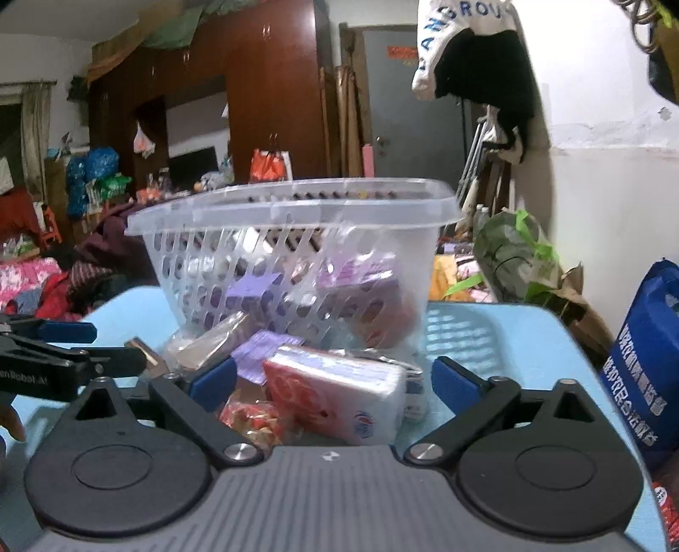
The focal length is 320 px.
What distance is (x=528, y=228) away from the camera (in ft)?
1.971

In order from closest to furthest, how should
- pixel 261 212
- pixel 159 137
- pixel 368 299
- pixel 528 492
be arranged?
pixel 528 492
pixel 261 212
pixel 368 299
pixel 159 137

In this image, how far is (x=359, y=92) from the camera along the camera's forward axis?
2.313 m

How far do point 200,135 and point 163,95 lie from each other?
616mm

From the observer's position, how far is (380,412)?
0.147 metres

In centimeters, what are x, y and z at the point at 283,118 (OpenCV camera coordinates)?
(-39.9, -123.7, 211.2)

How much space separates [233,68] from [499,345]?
105.16 inches

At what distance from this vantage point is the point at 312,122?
2.094 m

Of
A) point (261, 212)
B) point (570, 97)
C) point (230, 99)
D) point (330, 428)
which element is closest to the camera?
point (330, 428)

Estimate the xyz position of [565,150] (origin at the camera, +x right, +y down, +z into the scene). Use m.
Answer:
(0.716, -0.416, 0.732)

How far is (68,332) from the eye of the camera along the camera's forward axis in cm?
19.0

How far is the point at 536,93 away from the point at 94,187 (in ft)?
11.046

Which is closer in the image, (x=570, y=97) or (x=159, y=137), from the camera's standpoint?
(x=570, y=97)

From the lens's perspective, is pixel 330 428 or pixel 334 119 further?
pixel 334 119

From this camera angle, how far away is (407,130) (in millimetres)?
2283

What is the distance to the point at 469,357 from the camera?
0.779 feet

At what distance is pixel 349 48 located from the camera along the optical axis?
2225 mm

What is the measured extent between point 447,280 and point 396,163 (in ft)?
5.827

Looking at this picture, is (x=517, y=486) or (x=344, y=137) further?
(x=344, y=137)

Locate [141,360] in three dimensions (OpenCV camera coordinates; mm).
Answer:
(-121, 47, 165)

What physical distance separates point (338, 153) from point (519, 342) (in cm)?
237.8

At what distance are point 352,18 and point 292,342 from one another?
10.120ft

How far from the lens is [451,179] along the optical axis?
93.52 inches
